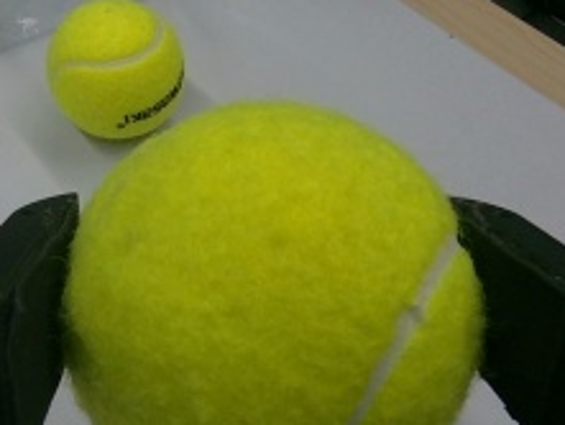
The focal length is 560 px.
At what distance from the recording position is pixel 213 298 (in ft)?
0.225

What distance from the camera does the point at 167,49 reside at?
24.6 cm

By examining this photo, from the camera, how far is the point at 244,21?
1.165 feet

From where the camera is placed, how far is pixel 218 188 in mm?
73

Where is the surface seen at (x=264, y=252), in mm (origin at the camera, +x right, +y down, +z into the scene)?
(-2, 5, 70)

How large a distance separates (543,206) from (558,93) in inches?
5.21

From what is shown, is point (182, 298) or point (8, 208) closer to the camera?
point (182, 298)

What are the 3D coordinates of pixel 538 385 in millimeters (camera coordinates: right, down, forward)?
(33, 23, 78)

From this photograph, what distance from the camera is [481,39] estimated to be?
0.423 metres

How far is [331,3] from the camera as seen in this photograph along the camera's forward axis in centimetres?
38.3

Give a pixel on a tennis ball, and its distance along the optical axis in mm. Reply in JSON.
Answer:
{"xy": [269, 305], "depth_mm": 68}

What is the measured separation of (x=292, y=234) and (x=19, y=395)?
0.131 feet

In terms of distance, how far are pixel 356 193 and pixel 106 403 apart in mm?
44

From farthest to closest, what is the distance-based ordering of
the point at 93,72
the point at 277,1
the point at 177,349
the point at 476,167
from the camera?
the point at 277,1 > the point at 476,167 > the point at 93,72 > the point at 177,349

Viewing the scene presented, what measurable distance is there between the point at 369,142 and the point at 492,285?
0.028 meters

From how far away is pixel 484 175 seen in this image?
1.024 feet

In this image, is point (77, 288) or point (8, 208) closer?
point (77, 288)

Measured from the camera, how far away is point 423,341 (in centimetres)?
7.3
